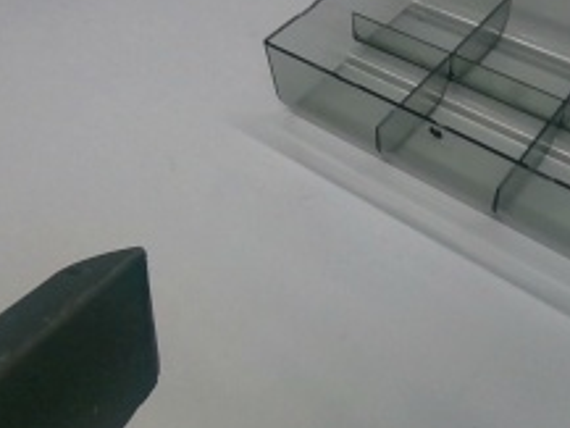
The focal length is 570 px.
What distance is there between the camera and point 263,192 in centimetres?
26.2

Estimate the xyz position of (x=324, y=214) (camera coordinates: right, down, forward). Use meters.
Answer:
(0.018, 0.000, 0.250)

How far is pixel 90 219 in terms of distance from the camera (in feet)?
0.881

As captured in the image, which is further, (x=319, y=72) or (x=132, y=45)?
(x=132, y=45)

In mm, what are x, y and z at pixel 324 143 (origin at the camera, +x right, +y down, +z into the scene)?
(20, -34, 276)

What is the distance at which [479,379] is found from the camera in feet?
0.635

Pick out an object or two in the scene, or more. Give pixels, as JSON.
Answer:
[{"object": "smoky clear compartment box", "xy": [505, 101]}]

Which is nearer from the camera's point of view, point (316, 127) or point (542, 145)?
point (542, 145)

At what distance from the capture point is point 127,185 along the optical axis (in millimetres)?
278

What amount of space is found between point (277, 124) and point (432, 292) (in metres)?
0.120

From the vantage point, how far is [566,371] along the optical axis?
190 mm

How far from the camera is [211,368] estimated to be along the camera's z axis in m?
0.214

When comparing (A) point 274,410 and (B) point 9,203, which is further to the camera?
(B) point 9,203

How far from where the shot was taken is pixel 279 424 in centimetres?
19.7

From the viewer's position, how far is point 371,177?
0.848 feet

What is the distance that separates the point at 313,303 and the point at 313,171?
0.226 ft

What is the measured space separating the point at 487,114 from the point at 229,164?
126mm

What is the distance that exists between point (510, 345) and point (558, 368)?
18mm
